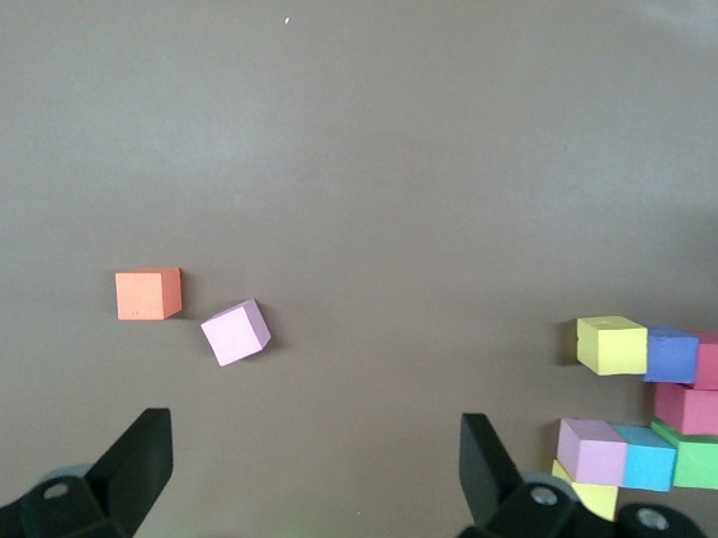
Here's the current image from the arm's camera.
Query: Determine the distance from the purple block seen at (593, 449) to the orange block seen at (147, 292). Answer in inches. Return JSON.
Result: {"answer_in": 23.5}
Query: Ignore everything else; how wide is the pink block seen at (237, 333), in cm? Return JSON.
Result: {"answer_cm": 7.6}
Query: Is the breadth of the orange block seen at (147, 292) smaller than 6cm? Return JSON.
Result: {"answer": false}
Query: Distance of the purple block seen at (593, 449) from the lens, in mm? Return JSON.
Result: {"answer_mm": 618}
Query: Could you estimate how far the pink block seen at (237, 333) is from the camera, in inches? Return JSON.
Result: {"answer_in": 24.3}
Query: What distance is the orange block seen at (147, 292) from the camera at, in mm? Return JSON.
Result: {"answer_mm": 619}
